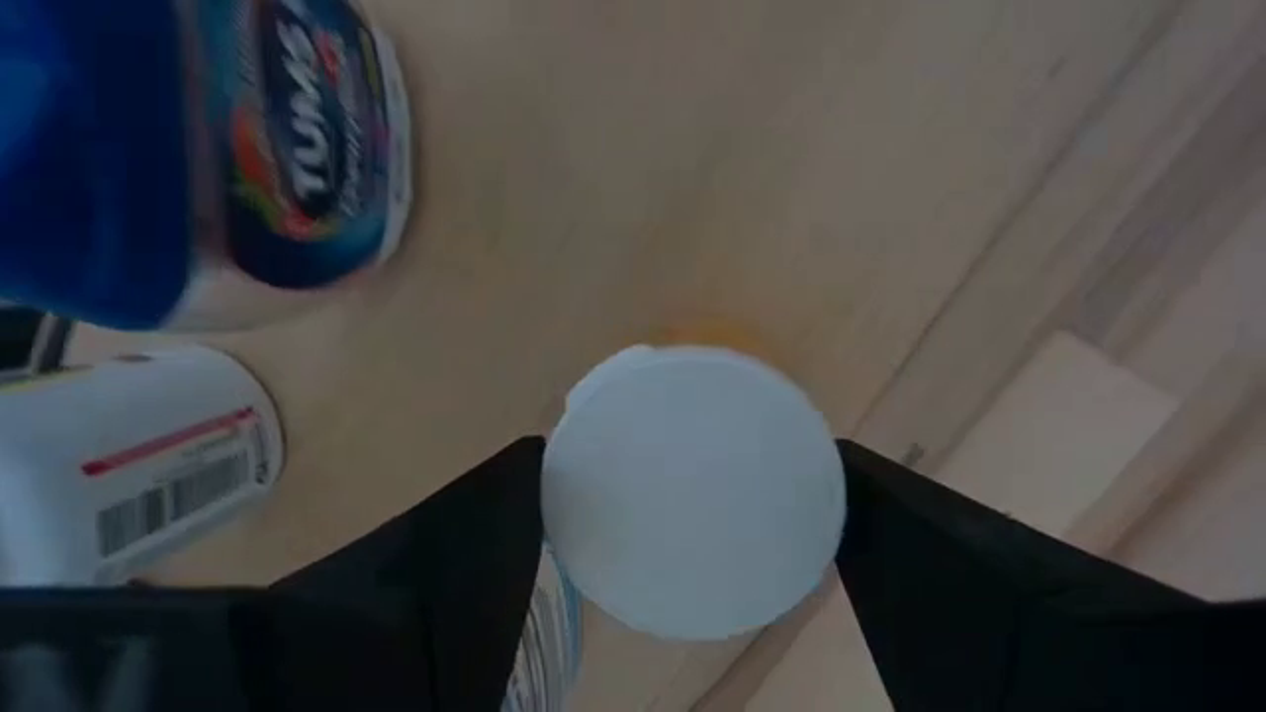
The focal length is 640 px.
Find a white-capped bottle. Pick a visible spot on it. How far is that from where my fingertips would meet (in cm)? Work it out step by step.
Where the fingertips would meet: pixel (696, 474), depth: about 11.0 cm
White-capped bottle: pixel (691, 491), depth: about 9.3 cm
Forward = object depth - fingertip depth = 9.3 - 11.0 = -1.7 cm
Right of the fingertips: about -0.2 cm
Down from the fingertips: about 0.0 cm
Total distance = sqrt(forward^2 + right^2 + down^2) = sqrt((-1.7)^2 + (-0.2)^2 + 0.0^2) = 1.7 cm
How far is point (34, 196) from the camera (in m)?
0.078
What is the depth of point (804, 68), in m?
0.141
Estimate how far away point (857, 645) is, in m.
0.215
